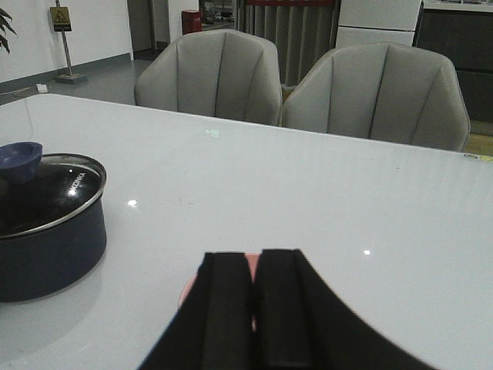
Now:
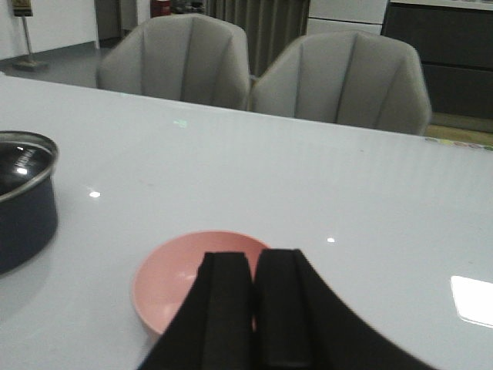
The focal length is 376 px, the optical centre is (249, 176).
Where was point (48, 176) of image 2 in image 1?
[98, 198]
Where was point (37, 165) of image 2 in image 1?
[87, 188]
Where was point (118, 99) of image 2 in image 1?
[155, 115]
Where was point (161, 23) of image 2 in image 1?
[194, 39]
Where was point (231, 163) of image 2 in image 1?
[265, 181]
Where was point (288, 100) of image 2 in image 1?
[320, 114]
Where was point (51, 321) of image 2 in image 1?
[102, 337]
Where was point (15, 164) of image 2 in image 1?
[68, 187]
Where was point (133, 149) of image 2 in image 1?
[171, 166]
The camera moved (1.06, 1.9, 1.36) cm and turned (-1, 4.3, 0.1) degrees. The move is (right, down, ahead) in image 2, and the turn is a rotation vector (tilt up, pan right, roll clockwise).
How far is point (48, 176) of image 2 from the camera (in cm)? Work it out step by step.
In image 1: (98, 198)
Lens distortion: small
Without the rotation = (98, 198) rotated by (1, -4.3, -0.1) degrees = (64, 192)
Shift in x = 64 - 48 = 16 px
Pixels from centre = 64 - 249 = -185 px
Depth = (focal length * move right - pixels from centre * move ahead) / shift = (376 * 1.06 - (-185) * 1.36) / 16 = (398.56 - (-251.6)) / 16 = 650.16 / 16 = 40.6 cm
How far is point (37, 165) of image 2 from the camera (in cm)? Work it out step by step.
In image 1: (87, 188)
Lens distortion: small
Without the rotation = (87, 188) rotated by (1, -4.3, -0.1) degrees = (52, 182)
Shift in y = 182 - 165 = 17 px
Pixels from centre = 182 - 176 = 6 px
Depth = (focal length * move down - pixels from centre * move ahead) / shift = (376 * 1.9 - 6 * 1.36) / 17 = (714.4 - 8.16) / 17 = 706.24 / 17 = 41.5 cm
